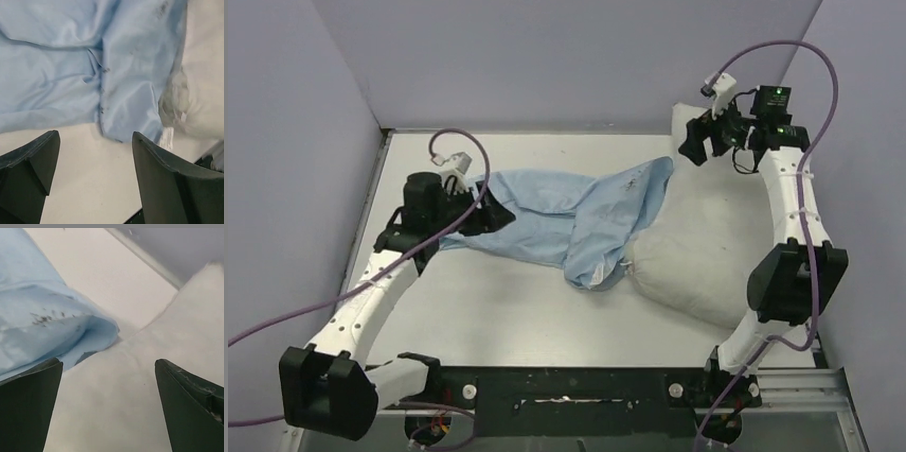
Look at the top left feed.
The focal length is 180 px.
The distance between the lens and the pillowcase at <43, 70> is 32 cm.
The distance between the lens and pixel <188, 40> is 42 cm.
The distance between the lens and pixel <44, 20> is 32 cm.
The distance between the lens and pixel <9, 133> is 29 cm.
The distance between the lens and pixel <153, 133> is 38 cm.
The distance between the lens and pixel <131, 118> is 39 cm.
